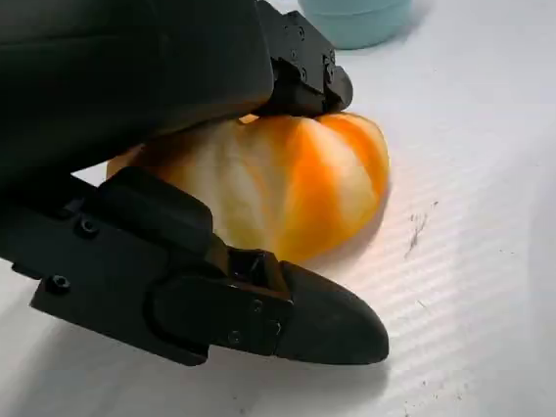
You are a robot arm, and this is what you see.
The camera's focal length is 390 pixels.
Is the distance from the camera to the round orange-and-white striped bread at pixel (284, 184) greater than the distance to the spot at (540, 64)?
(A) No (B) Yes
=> A
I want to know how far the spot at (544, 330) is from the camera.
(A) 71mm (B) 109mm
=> B
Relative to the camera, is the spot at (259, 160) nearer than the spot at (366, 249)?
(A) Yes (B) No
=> A
